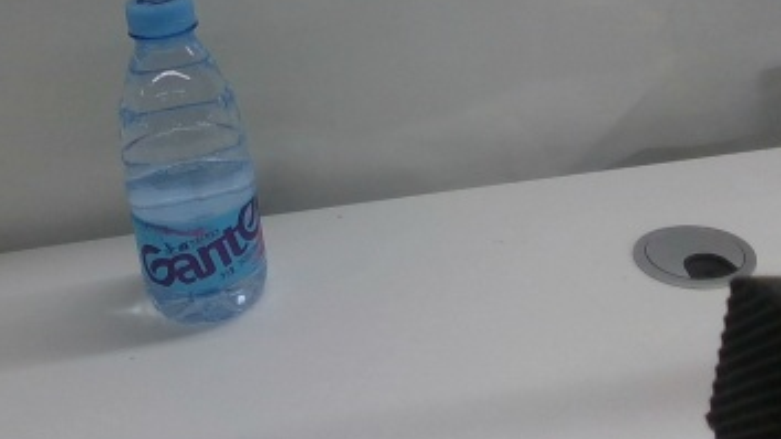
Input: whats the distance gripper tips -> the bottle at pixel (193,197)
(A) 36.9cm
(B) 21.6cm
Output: (A)
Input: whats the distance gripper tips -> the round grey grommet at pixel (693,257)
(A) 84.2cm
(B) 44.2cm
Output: (B)
